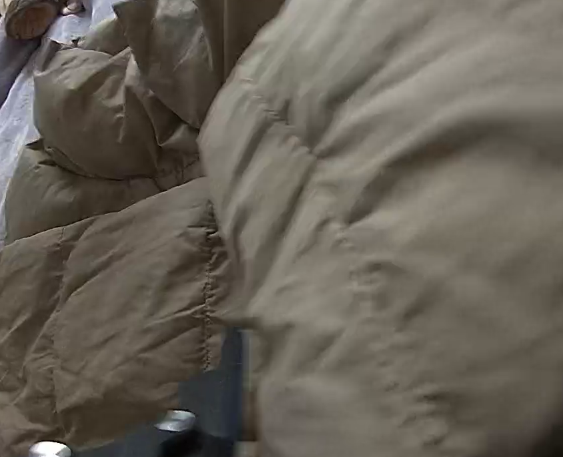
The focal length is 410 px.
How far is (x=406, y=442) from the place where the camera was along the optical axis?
0.07 meters

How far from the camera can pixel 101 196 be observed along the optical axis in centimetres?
19.3

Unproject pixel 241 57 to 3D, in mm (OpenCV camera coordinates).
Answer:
(-15, -65, 144)

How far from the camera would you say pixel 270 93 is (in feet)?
0.41

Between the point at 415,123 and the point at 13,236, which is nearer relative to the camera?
the point at 415,123

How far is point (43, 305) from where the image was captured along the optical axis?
178 millimetres

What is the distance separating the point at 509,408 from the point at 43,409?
7.81 inches

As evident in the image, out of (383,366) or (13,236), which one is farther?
(13,236)

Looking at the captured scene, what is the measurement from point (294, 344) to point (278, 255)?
24 millimetres

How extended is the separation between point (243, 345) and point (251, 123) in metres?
0.07

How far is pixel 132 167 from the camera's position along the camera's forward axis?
18.7cm

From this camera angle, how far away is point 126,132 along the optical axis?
0.611 feet

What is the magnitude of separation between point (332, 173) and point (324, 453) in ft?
0.23

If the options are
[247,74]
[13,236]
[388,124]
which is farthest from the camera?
[13,236]

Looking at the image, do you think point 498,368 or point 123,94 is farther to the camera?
point 123,94

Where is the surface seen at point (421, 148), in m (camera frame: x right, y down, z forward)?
(0.032, -0.018, 0.089)

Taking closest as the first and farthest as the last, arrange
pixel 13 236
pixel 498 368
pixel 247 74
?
1. pixel 498 368
2. pixel 247 74
3. pixel 13 236

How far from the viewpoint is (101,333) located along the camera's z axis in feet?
0.48

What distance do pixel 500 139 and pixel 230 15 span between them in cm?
11.1

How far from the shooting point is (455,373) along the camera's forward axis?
0.235 feet

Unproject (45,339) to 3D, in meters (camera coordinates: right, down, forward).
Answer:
(-0.117, 0.055, 0.172)

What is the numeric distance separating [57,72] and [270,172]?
0.549 ft

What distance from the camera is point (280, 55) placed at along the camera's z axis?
12.5cm
